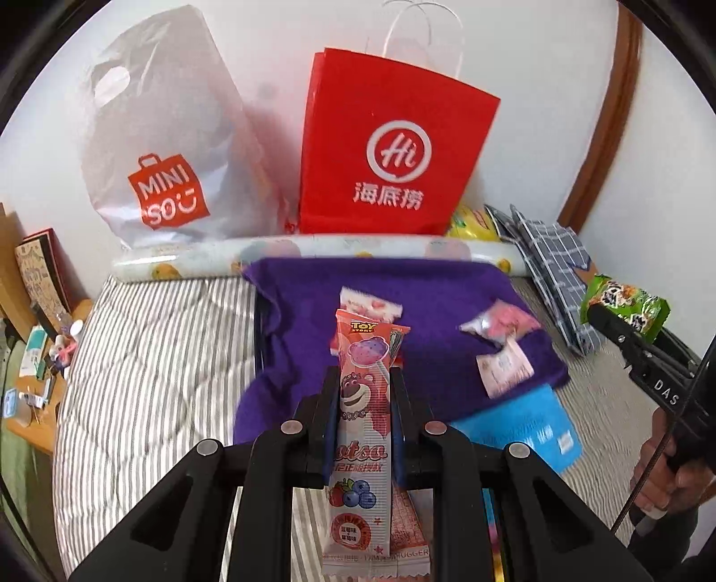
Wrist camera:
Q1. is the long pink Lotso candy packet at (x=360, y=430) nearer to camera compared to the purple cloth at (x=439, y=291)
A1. Yes.

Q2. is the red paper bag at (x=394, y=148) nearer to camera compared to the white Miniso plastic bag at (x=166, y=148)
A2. No.

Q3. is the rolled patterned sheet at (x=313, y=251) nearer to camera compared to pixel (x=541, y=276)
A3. Yes.

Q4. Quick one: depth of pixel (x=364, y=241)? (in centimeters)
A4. 33.9 cm, roughly.

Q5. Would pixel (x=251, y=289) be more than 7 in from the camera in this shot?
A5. Yes.

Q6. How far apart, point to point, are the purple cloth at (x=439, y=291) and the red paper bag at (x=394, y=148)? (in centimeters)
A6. 19.6 cm

